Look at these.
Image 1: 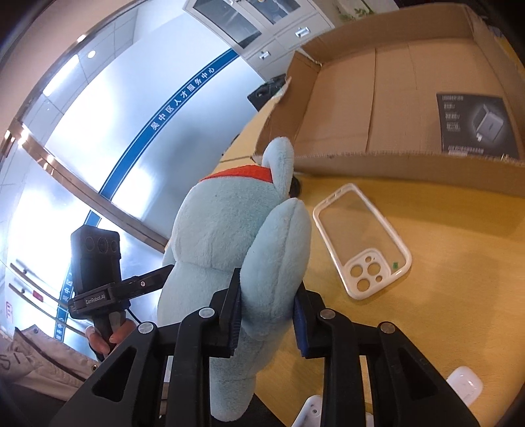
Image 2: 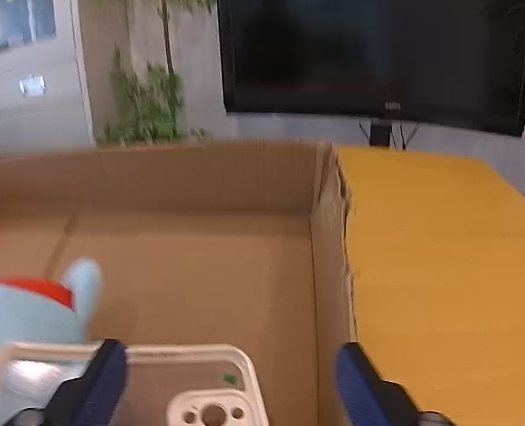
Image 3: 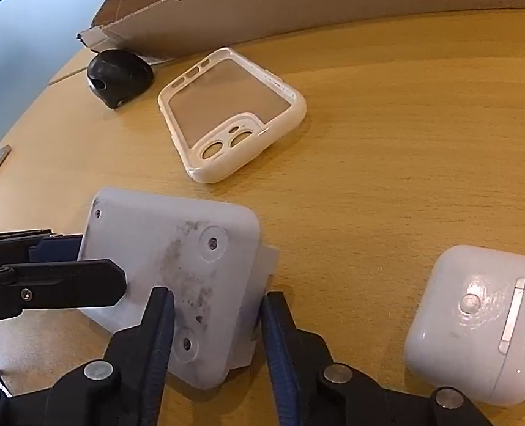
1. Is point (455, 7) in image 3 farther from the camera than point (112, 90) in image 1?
No.
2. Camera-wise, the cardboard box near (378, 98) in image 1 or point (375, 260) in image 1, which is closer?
Point (375, 260) in image 1.
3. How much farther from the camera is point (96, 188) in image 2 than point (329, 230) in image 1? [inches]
3.7 in.
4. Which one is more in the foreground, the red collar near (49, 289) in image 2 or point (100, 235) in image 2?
The red collar near (49, 289) in image 2.
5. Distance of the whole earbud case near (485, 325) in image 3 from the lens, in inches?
3.2 in.
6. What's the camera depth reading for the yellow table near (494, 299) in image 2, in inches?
14.6 in.
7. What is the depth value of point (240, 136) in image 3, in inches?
8.5 in.
